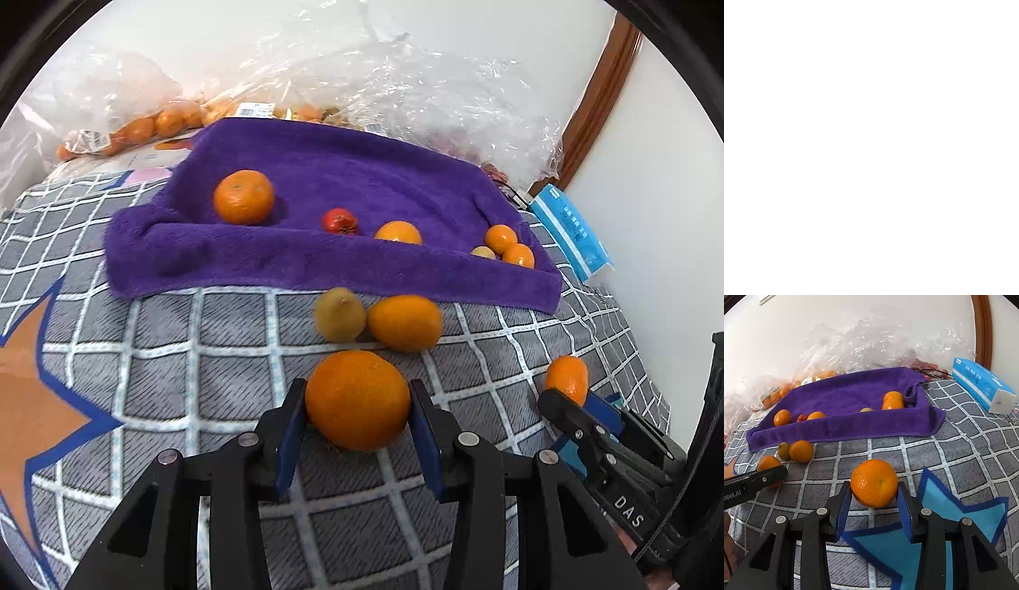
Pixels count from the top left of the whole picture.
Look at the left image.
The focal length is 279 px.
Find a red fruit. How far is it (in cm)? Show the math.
Pixel: (339, 221)
Edges: (321, 220), (357, 221)
Span in pixels = sqrt((357 - 321)**2 + (221 - 220)**2) = 36 px
Actual span ~ 2.4 cm
Distance from the camera = focal length * actual span / span in pixels = 279 * 2.4 / 36 = 18.6 cm
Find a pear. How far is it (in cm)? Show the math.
Pixel: (339, 315)
Edges: (320, 296), (358, 335)
Span in pixels = sqrt((358 - 320)**2 + (335 - 296)**2) = 54 px
Actual span ~ 2.8 cm
Distance from the camera = focal length * actual span / span in pixels = 279 * 2.8 / 54 = 14.5 cm
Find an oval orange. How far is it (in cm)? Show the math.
Pixel: (403, 322)
Edges: (405, 295), (405, 352)
Span in pixels = 352 - 295 = 57 px
Actual span ~ 3.1 cm
Distance from the camera = focal length * actual span / span in pixels = 279 * 3.1 / 57 = 15.2 cm
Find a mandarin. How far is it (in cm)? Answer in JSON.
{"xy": [243, 197], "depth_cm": 15.4}
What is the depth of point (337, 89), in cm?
28.0
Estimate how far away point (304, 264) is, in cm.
14.7
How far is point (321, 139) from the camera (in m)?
0.259
